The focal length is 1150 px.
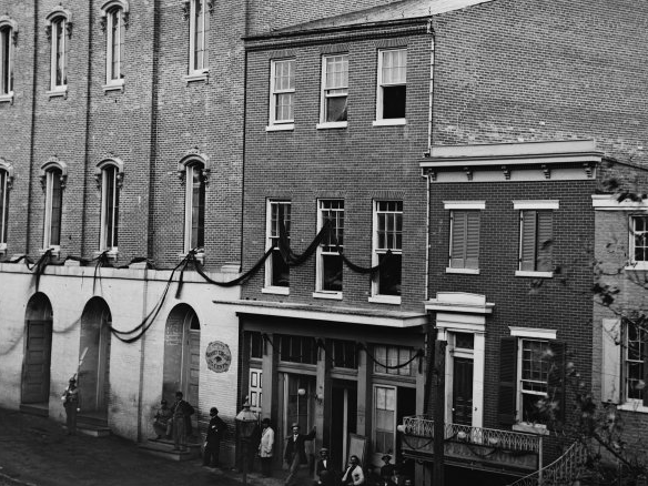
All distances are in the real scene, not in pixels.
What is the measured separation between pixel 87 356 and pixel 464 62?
14614mm

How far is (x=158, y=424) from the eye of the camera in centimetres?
2947

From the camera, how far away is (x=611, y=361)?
67.4ft

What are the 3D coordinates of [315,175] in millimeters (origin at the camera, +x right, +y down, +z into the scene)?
(-187, -1526, 26220)

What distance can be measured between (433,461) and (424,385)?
2.10 m

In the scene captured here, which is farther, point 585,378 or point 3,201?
point 3,201

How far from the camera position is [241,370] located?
27815mm

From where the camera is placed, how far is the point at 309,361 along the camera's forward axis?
86.7ft

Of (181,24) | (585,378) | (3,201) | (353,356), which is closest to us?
(585,378)

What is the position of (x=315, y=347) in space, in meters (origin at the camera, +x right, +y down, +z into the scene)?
(-0.19, 2.38, 26.22)

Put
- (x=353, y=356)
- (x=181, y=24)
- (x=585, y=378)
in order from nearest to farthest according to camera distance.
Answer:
(x=585, y=378)
(x=353, y=356)
(x=181, y=24)

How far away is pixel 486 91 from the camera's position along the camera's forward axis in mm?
25708

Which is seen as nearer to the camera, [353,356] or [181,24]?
[353,356]

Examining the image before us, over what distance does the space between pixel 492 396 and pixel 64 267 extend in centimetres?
1617

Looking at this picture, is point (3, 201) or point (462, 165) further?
point (3, 201)

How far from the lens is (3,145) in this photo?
37.2 metres

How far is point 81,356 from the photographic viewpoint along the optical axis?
1302 inches

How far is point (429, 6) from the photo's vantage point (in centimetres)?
2698

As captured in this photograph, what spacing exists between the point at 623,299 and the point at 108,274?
16607 mm

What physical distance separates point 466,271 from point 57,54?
1769 cm

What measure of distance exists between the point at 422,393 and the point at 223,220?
25.3 ft

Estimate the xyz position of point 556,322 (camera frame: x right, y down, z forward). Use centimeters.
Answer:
(434, 148, 2142)

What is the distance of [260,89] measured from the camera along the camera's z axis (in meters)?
27.7
